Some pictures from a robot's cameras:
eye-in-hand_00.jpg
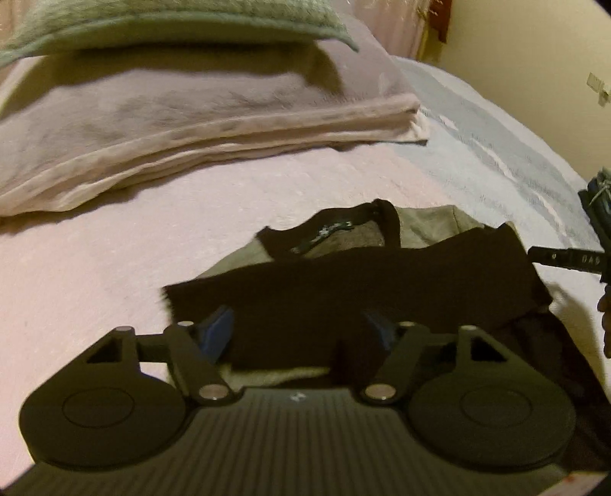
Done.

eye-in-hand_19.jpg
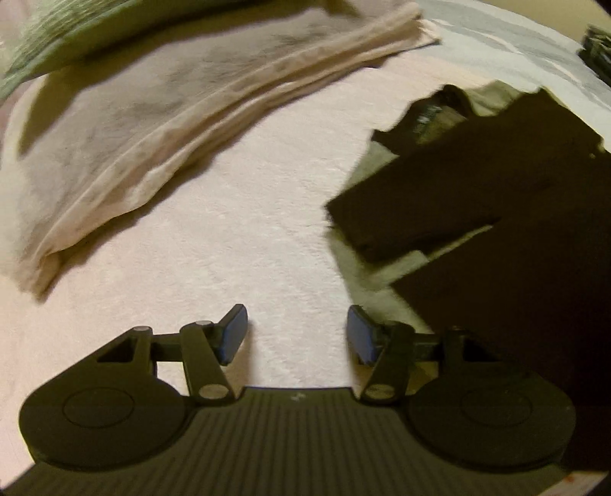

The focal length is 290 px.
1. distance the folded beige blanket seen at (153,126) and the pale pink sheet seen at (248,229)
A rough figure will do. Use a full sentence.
The direct distance between the folded beige blanket seen at (153,126) and the pale pink sheet seen at (248,229) works out to 14 centimeters.
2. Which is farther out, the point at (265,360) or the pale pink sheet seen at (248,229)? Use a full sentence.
In this photo, of the point at (265,360) and the pale pink sheet seen at (248,229), the more distant one is the pale pink sheet seen at (248,229).
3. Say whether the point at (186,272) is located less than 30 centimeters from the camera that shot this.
Yes.
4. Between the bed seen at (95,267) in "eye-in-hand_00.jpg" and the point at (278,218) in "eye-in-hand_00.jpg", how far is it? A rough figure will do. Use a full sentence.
Measured point to point, the point at (278,218) in "eye-in-hand_00.jpg" and the bed seen at (95,267) in "eye-in-hand_00.jpg" are 19 centimeters apart.
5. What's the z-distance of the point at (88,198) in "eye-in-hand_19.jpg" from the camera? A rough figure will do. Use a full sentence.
The point at (88,198) in "eye-in-hand_19.jpg" is at a depth of 21 centimeters.
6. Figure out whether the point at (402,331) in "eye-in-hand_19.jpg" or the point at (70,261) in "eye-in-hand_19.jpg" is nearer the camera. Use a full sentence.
Between the point at (70,261) in "eye-in-hand_19.jpg" and the point at (402,331) in "eye-in-hand_19.jpg", the lens is nearest to the point at (402,331) in "eye-in-hand_19.jpg".
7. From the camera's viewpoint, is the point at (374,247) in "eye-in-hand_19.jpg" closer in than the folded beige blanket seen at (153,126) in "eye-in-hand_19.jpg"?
Yes.
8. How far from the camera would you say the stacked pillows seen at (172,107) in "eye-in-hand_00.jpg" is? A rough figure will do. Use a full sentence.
The range from the camera to the stacked pillows seen at (172,107) in "eye-in-hand_00.jpg" is 26 centimeters.
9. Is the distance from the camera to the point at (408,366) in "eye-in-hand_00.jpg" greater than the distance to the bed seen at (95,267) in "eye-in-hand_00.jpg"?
No.
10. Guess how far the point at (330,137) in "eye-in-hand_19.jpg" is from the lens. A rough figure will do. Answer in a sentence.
The distance from the camera to the point at (330,137) in "eye-in-hand_19.jpg" comes out to 27 centimeters.
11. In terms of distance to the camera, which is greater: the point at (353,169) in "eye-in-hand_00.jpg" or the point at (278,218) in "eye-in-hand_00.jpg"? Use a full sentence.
Between the point at (353,169) in "eye-in-hand_00.jpg" and the point at (278,218) in "eye-in-hand_00.jpg", the more distant from the lens is the point at (353,169) in "eye-in-hand_00.jpg".
